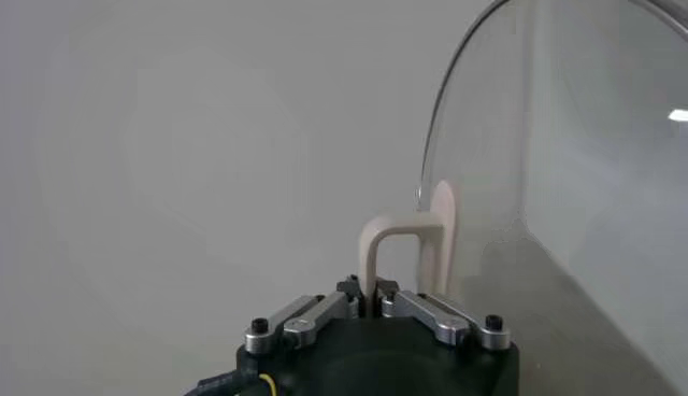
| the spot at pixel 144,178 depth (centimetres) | 64.6 |
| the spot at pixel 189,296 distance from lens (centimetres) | 74.1 |
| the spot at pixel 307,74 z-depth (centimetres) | 56.4 |
